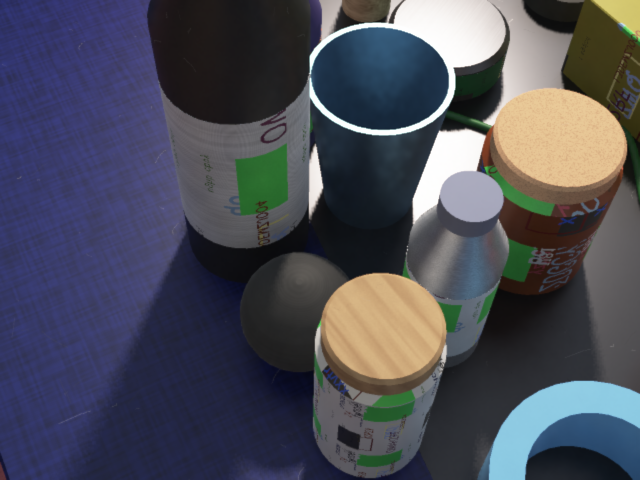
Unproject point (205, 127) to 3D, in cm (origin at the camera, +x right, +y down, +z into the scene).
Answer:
(-5.5, -5.4, 44.4)

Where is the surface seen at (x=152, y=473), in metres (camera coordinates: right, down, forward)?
(-0.091, 0.127, 0.500)

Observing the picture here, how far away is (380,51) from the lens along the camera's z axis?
1.789ft

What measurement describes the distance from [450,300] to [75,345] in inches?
8.81

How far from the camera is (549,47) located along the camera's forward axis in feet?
2.219

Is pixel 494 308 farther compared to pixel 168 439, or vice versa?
pixel 494 308

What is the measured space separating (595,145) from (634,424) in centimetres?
14.5

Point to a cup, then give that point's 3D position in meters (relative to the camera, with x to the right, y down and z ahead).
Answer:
(376, 97), at (0.035, -0.089, 0.573)

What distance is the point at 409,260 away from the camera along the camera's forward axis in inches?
18.64

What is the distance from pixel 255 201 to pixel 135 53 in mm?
230

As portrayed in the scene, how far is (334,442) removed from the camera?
470 mm

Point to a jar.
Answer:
(552,183)

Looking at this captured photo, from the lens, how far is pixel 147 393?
52.5 centimetres

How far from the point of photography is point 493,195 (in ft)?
1.426

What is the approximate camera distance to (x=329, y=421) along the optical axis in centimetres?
45.3

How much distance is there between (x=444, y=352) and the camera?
0.425 m

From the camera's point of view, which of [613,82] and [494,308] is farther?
[613,82]

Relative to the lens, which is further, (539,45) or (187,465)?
(539,45)

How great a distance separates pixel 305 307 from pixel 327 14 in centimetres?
29.2
